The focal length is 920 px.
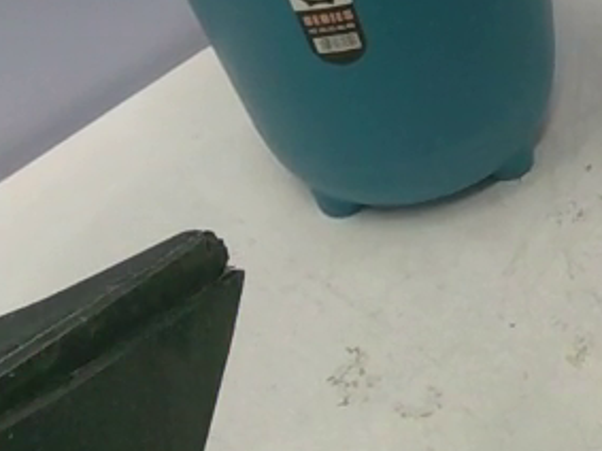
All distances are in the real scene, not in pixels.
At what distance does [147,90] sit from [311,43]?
328 millimetres

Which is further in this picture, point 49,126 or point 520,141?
point 49,126

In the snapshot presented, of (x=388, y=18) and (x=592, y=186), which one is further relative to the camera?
(x=592, y=186)

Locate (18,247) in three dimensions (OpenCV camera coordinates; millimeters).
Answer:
(-184, 13, 690)

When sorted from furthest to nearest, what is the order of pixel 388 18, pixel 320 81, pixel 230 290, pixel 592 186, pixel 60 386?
pixel 592 186
pixel 320 81
pixel 388 18
pixel 230 290
pixel 60 386

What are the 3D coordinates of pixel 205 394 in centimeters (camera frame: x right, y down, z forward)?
(-1.3, 2.5, 14.7)

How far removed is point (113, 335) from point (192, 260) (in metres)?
0.025

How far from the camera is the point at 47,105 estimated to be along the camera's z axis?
2.505ft

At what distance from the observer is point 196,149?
709 mm

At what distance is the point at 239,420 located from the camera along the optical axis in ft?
1.747

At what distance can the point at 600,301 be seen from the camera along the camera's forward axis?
1.653 feet

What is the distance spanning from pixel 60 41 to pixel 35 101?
4.9 cm

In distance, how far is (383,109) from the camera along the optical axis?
1.671ft

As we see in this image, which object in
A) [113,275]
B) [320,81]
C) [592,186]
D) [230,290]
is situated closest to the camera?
[113,275]

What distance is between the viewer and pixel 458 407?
490 mm

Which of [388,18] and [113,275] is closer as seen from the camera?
[113,275]

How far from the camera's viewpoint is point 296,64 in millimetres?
498

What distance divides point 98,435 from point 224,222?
0.533 metres

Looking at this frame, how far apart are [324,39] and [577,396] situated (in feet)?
0.744

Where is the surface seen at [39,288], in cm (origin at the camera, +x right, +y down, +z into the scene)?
(-16.2, 3.8, 65.6)

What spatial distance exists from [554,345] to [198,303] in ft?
1.279

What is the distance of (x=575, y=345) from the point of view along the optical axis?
1.611 ft

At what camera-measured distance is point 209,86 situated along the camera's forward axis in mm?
763
